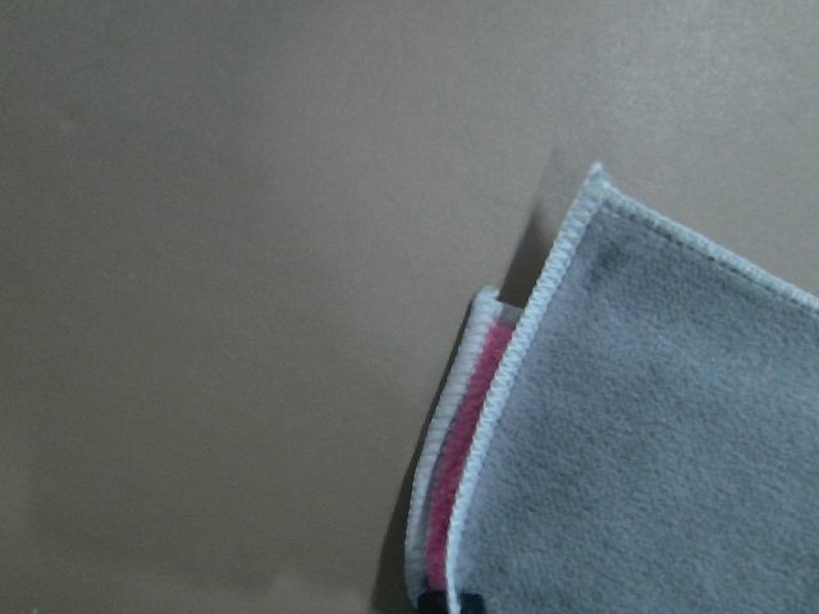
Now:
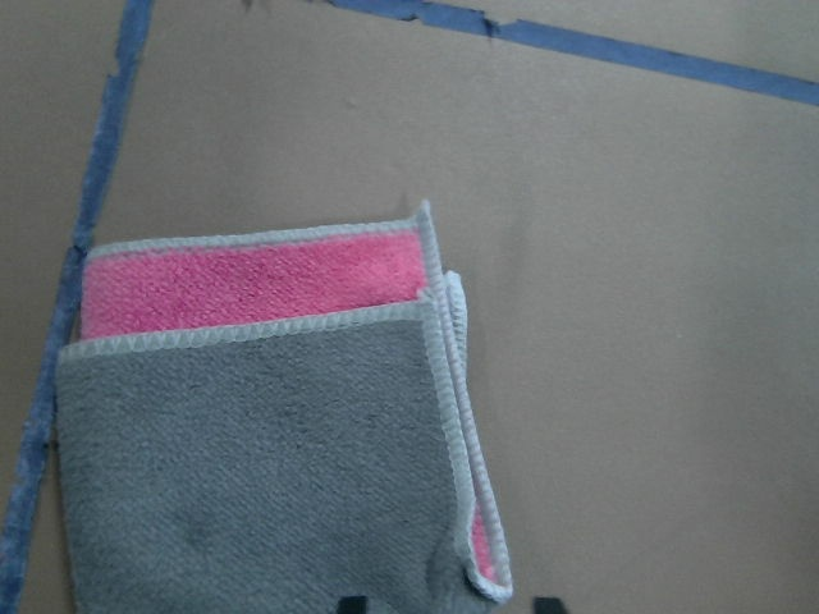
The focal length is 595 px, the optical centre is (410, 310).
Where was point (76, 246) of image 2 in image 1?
out of view
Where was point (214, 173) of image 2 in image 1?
out of view
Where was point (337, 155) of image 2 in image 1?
out of view
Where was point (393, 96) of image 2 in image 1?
out of view
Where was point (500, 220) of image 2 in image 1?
out of view
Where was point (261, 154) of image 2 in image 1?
out of view
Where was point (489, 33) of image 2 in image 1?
out of view
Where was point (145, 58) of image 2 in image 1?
out of view
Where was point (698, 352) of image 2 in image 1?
out of view
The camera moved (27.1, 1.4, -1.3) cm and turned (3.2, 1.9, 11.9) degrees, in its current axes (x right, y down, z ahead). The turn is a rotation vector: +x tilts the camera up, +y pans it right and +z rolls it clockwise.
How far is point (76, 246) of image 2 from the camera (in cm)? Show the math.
In image 1: out of view, so can't triangulate
Estimated depth ~ 20.2 cm
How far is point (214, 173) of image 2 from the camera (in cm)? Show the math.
In image 1: out of view, so can't triangulate
Estimated depth ~ 21.2 cm
